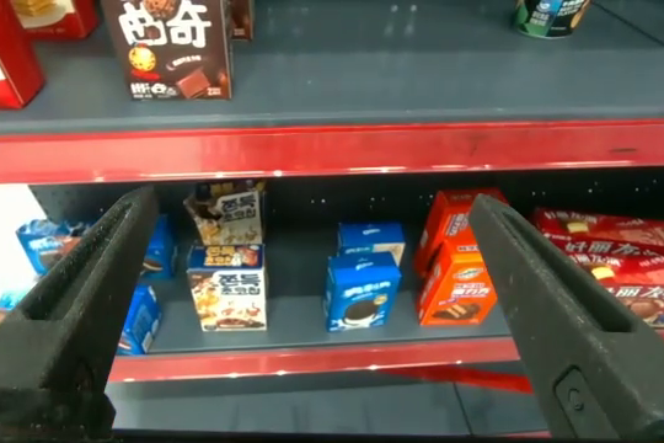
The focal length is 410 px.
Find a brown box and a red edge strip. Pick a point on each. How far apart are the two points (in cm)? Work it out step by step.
Brown box: at (171, 35), depth ≈ 31.7 cm
Red edge strip: at (143, 155), depth ≈ 33.8 cm
Difference across the image ≈ 9.3 cm
Depth difference = 33.8 - 31.7 = 2.1 cm
Straight-line distance = √(difference across the image² + depth difference²) = √(9.3² + 2.1²) = 9.5 cm
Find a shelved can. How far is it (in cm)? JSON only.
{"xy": [547, 19], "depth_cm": 43.9}
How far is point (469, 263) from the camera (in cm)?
55.3
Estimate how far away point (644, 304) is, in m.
0.636
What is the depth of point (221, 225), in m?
0.698
